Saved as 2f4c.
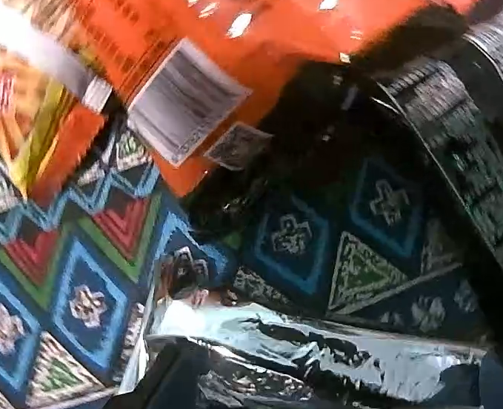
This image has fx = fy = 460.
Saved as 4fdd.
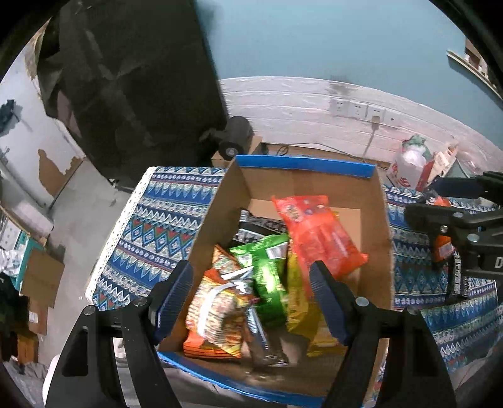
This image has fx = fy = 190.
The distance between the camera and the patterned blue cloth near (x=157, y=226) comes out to 0.396 m.
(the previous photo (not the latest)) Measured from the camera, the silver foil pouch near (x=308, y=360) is 0.106 m away.
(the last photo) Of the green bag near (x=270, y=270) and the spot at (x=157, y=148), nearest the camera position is the green bag near (x=270, y=270).
